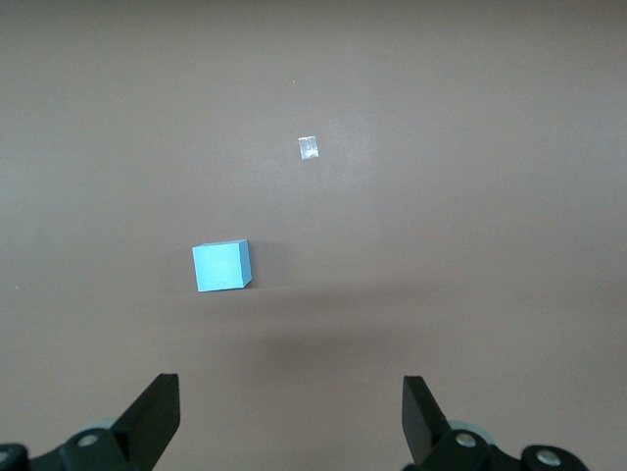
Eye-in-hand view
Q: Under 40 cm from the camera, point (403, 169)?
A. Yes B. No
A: B
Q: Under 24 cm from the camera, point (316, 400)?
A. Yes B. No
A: B
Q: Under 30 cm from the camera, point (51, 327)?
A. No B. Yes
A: A
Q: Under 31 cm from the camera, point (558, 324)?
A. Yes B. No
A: B
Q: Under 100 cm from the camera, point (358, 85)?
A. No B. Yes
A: B
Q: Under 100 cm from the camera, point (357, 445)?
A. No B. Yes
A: B
